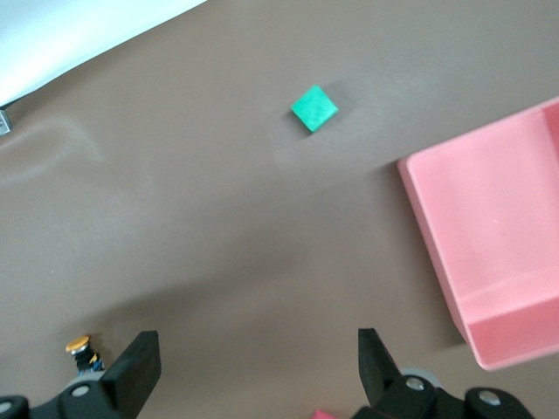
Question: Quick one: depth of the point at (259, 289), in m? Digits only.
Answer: 0.587

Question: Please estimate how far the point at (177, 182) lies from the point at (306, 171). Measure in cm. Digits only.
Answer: 21.6

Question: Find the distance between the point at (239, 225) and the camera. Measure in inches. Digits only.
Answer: 22.5

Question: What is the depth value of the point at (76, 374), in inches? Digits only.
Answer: 25.4

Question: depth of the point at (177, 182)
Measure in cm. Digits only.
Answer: 56.8

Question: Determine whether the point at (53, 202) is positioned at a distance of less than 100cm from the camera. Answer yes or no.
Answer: yes

